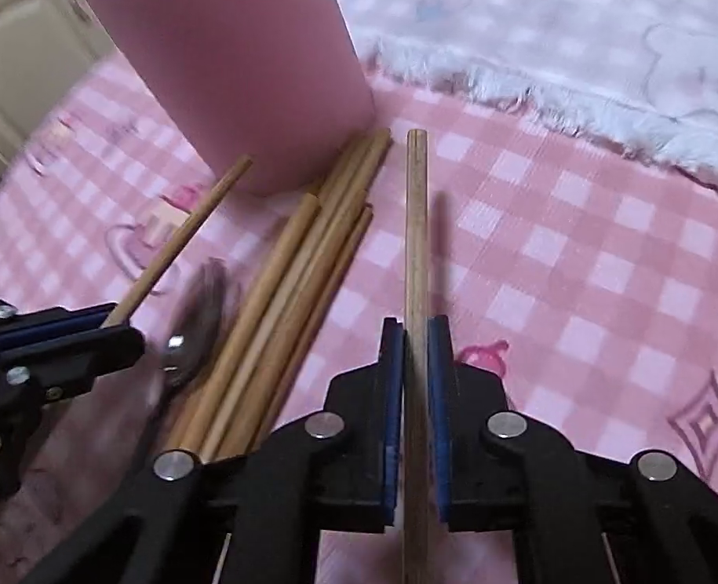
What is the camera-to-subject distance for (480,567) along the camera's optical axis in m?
0.116

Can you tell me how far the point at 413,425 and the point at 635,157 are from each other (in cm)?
12.2

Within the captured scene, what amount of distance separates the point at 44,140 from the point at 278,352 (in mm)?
263

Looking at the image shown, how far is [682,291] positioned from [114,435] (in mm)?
207

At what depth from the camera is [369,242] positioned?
0.169 m

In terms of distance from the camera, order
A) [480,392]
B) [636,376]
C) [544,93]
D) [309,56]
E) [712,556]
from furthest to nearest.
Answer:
[544,93], [309,56], [636,376], [480,392], [712,556]

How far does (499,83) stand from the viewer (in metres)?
0.177

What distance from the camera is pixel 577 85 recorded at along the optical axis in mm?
167

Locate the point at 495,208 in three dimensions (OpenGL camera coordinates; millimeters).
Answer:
(47, 28, -160)

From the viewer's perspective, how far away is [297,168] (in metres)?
0.182

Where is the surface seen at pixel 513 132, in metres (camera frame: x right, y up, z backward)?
(0.058, 0.060, -0.170)

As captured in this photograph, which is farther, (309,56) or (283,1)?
(309,56)

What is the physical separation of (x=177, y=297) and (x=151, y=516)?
0.432ft

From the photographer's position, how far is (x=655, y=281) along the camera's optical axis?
0.132 m

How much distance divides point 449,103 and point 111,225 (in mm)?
169

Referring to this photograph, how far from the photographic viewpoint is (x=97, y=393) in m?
0.177

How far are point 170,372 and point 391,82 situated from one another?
0.152 m

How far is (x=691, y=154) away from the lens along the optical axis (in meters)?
0.137

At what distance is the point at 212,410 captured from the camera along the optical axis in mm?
152

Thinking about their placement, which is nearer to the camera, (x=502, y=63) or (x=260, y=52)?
(x=260, y=52)

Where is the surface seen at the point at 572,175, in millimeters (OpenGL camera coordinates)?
(75, 40, -155)

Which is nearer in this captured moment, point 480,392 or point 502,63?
point 480,392

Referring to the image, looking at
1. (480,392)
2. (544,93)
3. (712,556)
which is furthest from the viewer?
(544,93)
